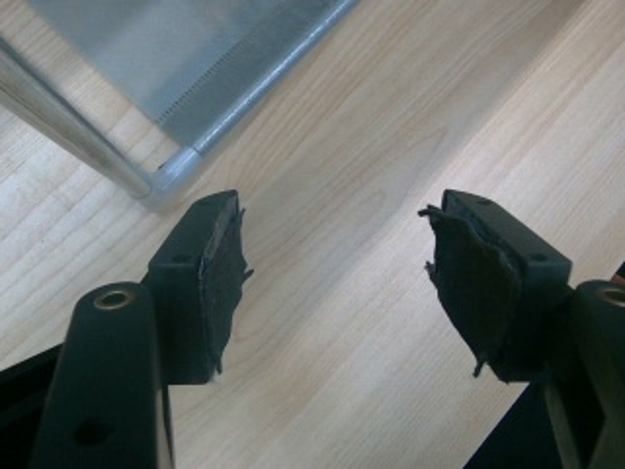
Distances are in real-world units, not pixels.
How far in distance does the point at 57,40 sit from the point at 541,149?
0.847ft

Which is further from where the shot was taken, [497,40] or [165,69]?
[497,40]

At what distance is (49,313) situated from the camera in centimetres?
19.5

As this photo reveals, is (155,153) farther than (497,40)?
No

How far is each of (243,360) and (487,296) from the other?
5.70 inches

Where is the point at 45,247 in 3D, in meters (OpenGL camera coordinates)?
(-0.125, -0.006, -0.197)

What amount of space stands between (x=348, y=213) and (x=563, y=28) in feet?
0.56

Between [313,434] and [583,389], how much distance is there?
0.16 metres

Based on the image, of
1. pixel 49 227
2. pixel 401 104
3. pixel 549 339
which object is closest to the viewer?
pixel 549 339

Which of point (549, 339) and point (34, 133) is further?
point (34, 133)

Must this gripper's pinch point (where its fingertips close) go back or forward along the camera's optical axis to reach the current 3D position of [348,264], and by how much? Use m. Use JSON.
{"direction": "forward", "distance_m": 0.108}

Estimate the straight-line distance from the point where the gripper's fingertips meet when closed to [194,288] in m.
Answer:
0.04

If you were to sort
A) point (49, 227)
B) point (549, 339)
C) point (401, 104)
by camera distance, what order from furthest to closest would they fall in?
1. point (401, 104)
2. point (49, 227)
3. point (549, 339)

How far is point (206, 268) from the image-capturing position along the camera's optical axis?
81 millimetres

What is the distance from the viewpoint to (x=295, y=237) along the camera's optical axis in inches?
8.39

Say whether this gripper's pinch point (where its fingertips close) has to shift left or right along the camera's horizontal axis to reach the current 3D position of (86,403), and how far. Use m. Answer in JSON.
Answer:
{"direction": "left", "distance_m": 0.034}

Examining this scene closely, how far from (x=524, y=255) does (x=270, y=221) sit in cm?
14.7

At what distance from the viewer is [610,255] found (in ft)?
0.78

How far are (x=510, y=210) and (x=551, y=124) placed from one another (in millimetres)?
56

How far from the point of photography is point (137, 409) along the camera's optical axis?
0.175 ft

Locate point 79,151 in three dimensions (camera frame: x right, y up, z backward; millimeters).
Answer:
(-62, 22, -113)

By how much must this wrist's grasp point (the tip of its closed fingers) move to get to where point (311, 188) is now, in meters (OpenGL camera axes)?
(-0.005, 0.019, -0.108)

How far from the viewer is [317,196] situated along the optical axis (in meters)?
0.22

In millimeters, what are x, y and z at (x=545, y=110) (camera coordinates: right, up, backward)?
(132, 70, -238)

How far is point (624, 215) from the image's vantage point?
0.787 ft

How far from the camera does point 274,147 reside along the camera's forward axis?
21.5 centimetres

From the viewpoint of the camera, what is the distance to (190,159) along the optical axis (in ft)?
0.65
